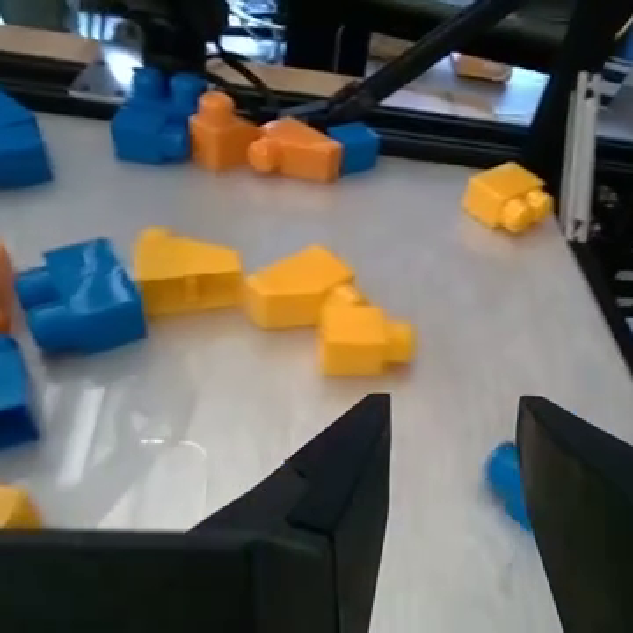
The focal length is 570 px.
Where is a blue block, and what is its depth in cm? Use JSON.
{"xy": [76, 292], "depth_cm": 31.8}
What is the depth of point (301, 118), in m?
0.52
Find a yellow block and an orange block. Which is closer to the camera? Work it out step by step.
Yellow block: pixel (187, 269), depth ≈ 34.7 cm
Orange block: pixel (296, 152), depth ≈ 47.9 cm
Depths: 34.7 < 47.9
Closer to the camera: yellow block
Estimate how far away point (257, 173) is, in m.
0.49
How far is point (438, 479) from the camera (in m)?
0.32
